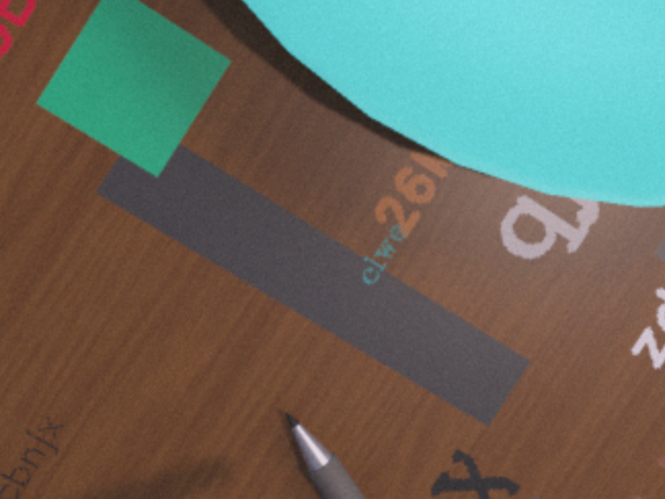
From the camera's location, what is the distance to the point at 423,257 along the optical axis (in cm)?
27.5

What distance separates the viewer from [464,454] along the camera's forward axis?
284mm

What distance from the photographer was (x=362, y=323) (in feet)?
0.905

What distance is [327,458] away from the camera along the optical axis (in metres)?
0.274

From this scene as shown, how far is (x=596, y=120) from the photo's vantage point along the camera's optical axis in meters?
0.257

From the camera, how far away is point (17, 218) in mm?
263

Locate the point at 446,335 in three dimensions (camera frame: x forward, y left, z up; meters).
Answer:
(0.279, -0.027, -0.020)

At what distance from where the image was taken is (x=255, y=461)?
0.278m

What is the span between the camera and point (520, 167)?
0.823 feet

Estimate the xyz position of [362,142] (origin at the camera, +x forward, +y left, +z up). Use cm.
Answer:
(26.8, -0.7, 2.4)

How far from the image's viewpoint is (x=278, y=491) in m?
0.280
